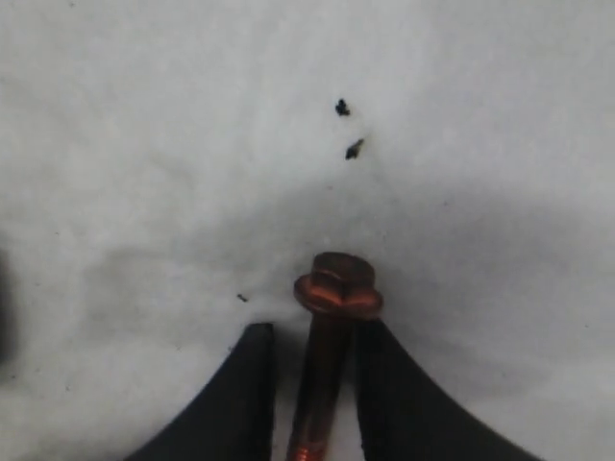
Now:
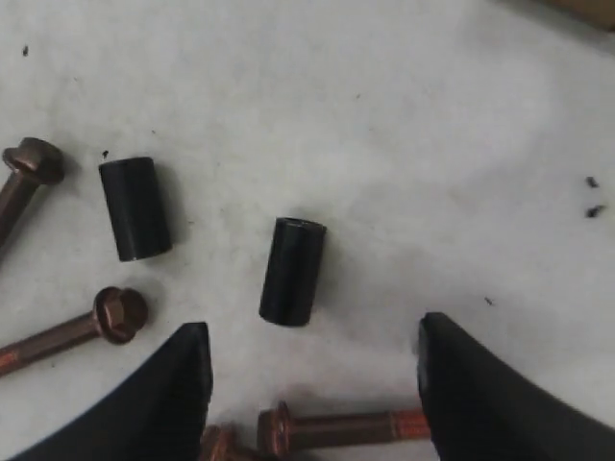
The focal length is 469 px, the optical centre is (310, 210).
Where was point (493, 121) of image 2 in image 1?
[181, 28]
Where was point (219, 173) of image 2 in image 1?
out of view
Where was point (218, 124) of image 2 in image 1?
out of view
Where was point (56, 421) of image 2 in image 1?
out of view
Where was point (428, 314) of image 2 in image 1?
on the gripper
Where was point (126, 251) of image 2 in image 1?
out of view
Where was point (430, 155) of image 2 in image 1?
[101, 97]
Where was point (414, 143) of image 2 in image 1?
[70, 83]
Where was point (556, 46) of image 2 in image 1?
out of view
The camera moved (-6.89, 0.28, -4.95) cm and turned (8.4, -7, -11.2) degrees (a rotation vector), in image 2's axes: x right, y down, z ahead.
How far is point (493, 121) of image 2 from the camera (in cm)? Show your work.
In image 1: (181, 28)
Lens distortion: small
Without the rotation = (181, 28) rotated by (-8.4, 7, 11.2) degrees = (274, 91)
Shift in x = 274 − 493 = -219 px
Pixels from centre = 274 − 310 = -36 px
Depth = (focal length × move right − pixels from centre × move ahead) / shift = (469 × (-6.89) − (-36) × (-4.95)) / (-219) = (-3231.41 − 178.2) / (-219) = -3409.61 / (-219) = 15.6 cm
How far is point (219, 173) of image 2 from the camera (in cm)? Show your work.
In image 1: out of view, so can't triangulate
Depth ≈ 16.5 cm
